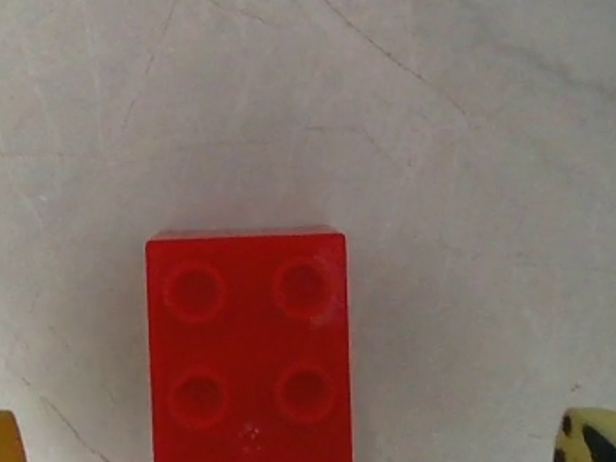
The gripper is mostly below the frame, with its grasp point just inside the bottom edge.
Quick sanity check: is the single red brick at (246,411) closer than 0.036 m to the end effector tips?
Yes
